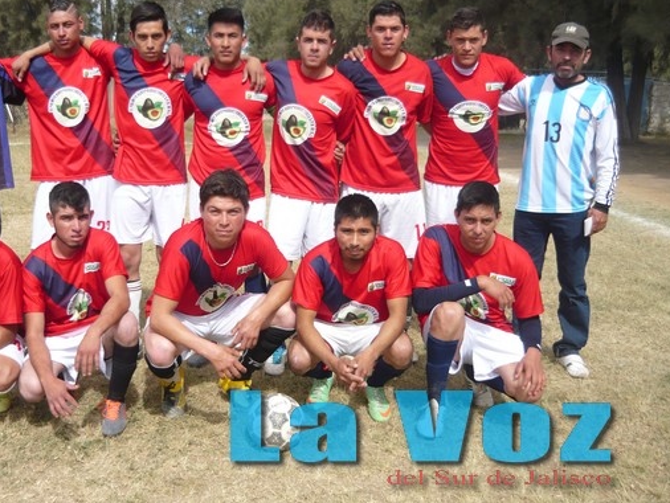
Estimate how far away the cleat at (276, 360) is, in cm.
407.9
